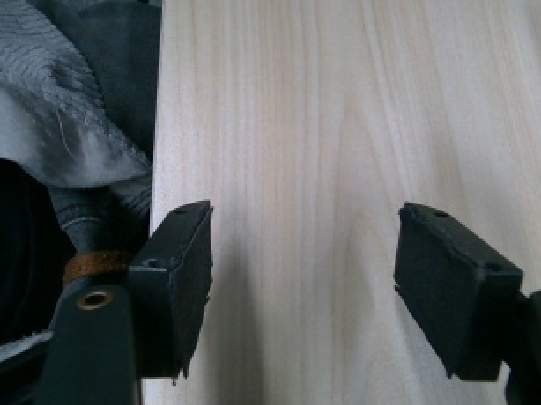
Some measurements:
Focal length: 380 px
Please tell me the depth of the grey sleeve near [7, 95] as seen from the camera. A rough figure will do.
156 mm
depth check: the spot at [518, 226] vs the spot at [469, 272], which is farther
the spot at [518, 226]
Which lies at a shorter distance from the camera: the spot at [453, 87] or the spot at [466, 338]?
the spot at [466, 338]
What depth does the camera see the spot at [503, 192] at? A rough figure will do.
135 mm
